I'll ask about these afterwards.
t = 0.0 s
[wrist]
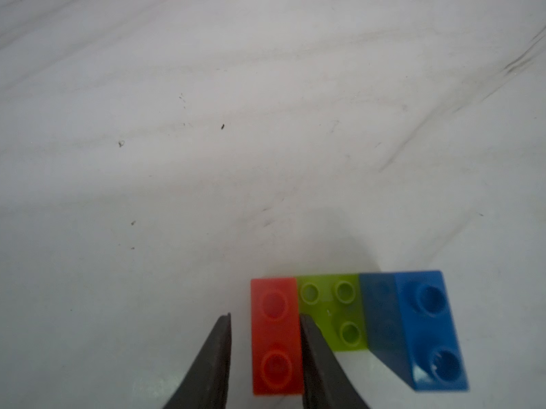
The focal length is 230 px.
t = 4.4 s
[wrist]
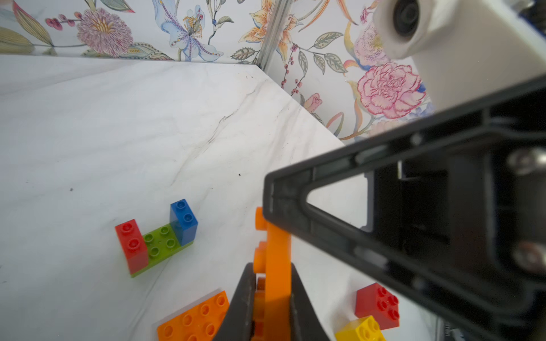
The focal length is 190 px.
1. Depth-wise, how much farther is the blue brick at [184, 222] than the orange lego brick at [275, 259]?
Approximately 12.1 centimetres.
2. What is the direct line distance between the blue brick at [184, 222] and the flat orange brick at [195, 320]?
Approximately 8.4 centimetres.
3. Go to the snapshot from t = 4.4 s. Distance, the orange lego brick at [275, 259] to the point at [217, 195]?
Approximately 22.6 centimetres.
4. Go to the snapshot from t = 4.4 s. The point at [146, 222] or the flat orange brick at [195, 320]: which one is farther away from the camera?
The point at [146, 222].
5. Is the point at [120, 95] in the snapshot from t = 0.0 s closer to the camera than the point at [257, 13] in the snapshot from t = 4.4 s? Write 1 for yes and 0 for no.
1
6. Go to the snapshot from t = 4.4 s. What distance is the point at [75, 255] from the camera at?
Approximately 18.2 centimetres.
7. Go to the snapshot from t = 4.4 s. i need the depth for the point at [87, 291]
Approximately 17.0 centimetres.
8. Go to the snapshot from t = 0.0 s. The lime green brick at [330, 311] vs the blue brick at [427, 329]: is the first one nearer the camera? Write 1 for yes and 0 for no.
0
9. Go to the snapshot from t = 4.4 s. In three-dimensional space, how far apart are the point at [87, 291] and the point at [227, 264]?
Approximately 12.7 centimetres.
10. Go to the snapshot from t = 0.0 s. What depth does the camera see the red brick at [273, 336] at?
Approximately 7.1 centimetres.
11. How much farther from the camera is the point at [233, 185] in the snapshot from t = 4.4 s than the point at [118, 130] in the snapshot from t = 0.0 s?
15.9 centimetres.
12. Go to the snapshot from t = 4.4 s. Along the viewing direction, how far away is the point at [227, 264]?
Approximately 23.0 centimetres.
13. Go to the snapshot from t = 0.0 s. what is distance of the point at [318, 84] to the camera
Approximately 15.0 centimetres.
